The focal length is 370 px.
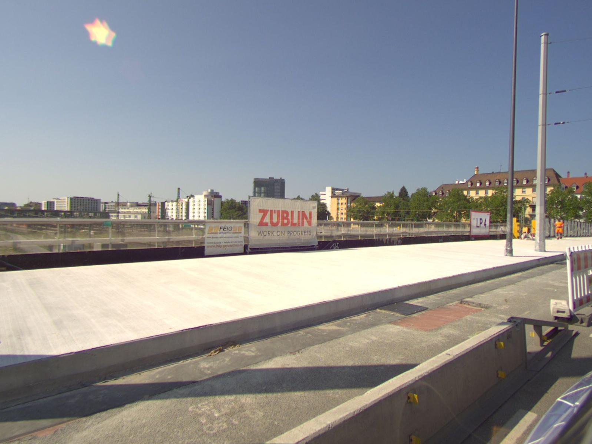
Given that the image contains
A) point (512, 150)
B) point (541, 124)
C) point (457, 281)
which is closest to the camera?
point (457, 281)

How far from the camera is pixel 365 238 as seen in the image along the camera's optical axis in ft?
56.0

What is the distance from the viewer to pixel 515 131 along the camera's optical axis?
14593 mm

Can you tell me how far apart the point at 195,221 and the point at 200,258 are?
143 cm

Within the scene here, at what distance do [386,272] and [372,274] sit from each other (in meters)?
0.55

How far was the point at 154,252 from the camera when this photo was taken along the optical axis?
10200 millimetres

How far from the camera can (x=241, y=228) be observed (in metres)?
12.3

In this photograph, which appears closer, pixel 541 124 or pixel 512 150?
pixel 512 150

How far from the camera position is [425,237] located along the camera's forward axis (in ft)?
68.6

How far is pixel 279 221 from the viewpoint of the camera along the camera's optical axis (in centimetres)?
1326

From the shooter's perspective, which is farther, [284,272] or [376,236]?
[376,236]

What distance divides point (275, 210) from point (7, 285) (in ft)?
27.4

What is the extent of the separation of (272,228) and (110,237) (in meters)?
5.49

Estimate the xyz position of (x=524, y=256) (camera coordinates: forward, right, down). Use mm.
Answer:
(14199, 8445, 1222)

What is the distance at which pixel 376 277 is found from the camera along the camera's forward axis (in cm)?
826

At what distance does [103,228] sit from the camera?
30.2 feet

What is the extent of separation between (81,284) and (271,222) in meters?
7.35

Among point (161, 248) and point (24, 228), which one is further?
point (161, 248)

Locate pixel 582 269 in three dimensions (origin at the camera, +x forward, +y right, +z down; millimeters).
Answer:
(6190, 4583, 728)

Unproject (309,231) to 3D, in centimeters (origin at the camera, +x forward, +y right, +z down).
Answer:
(1437, 51, 34)

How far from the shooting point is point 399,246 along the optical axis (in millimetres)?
16598

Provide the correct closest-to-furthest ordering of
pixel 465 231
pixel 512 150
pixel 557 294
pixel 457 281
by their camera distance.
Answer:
pixel 557 294, pixel 457 281, pixel 512 150, pixel 465 231

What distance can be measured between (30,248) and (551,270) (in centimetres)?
1498
